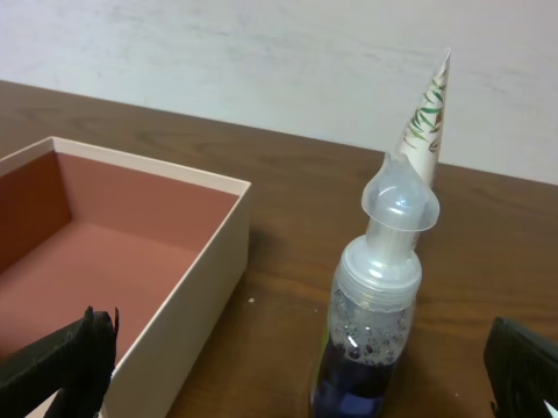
Does point [235, 109] fall at a range of less than 100 cm from the camera? Answer: yes
In the actual world, point [47, 346] is how far from point [235, 109]? Answer: 57.1 cm
How far away from the viewer does point [202, 135] sit? Answer: 58.5 cm
Point [505, 71] vs point [413, 157], which is nearer the lens? Answer: point [413, 157]
please estimate depth for point [197, 352] Answer: 27.2 cm
What distance separates point [270, 391] from the camera? Answer: 26.0 cm
How far away does point [47, 346] sit from the point where this was shot? Answer: 7.4 cm
Straight-line distance, point [202, 135] to point [270, 391]? Answer: 41.8 cm
